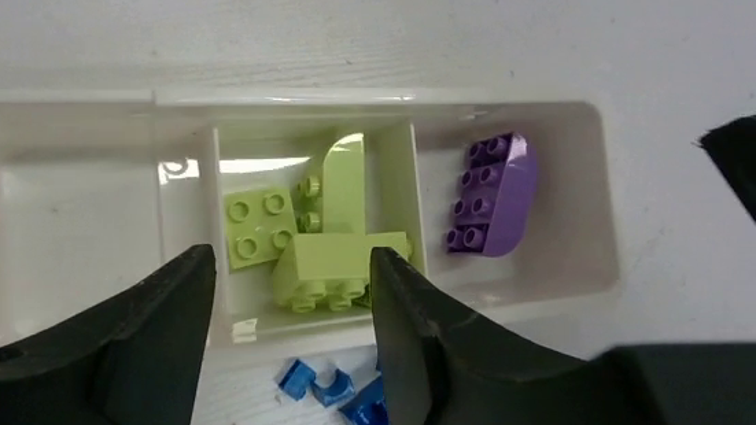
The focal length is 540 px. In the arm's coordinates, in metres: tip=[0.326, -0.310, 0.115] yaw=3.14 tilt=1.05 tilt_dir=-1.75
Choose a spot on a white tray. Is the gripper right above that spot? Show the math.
White tray: pixel (56, 198)
Going straight down, the gripper lands at: (249, 263)
Offset right in the picture ≈ -0.080 m
Offset up in the picture ≈ 0.028 m
Picture right, in the arm's axes = (cos(yaw), sin(yaw)) = (cos(3.14), sin(3.14)) = (-1.000, 0.002)
Picture up, in the arm's axes = (-sin(yaw), cos(yaw)) = (-0.002, -1.000)
Move = offset right * picture right + offset up * picture up = -0.080 * (-1.000, 0.002) + 0.028 * (-0.002, -1.000) = (0.080, -0.028) m
Target = tip + move = (0.326, -0.310) + (0.080, -0.028) = (0.406, -0.338) m
Length of the move = sqrt(0.080^2 + (-0.028)^2) = 0.085 m
Lined up (within 0.02 m)? 0.085 >= 0.02, so no
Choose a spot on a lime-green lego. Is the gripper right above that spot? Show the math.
Lime-green lego: pixel (260, 218)
Going straight down, the gripper lands at: (249, 263)
Offset right in the picture ≈ 0.004 m
Offset up in the picture ≈ 0.019 m
Picture right, in the arm's axes = (cos(yaw), sin(yaw)) = (cos(3.14), sin(3.14)) = (-1.000, 0.002)
Picture up, in the arm's axes = (-sin(yaw), cos(yaw)) = (-0.002, -1.000)
Move = offset right * picture right + offset up * picture up = 0.004 * (-1.000, 0.002) + 0.019 * (-0.002, -1.000) = (-0.004, -0.019) m
Target = tip + move = (0.326, -0.310) + (-0.004, -0.019) = (0.322, -0.329) m
Length of the move = sqrt((-0.004)^2 + (-0.019)^2) = 0.019 m
Lined up (within 0.02 m)? 0.019 < 0.02, so yes
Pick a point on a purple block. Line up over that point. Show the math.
Purple block: pixel (498, 181)
Going straight down, the gripper lands at: (249, 263)
Offset right in the picture ≈ 0.118 m
Offset up in the picture ≈ 0.038 m
Picture right, in the arm's axes = (cos(yaw), sin(yaw)) = (cos(3.14), sin(3.14)) = (-1.000, 0.002)
Picture up, in the arm's axes = (-sin(yaw), cos(yaw)) = (-0.002, -1.000)
Move = offset right * picture right + offset up * picture up = 0.118 * (-1.000, 0.002) + 0.038 * (-0.002, -1.000) = (-0.118, -0.038) m
Target = tip + move = (0.326, -0.310) + (-0.118, -0.038) = (0.208, -0.348) m
Length of the move = sqrt((-0.118)^2 + (-0.038)^2) = 0.124 m
Lined up already (within 0.02 m)? 0.124 >= 0.02, so no
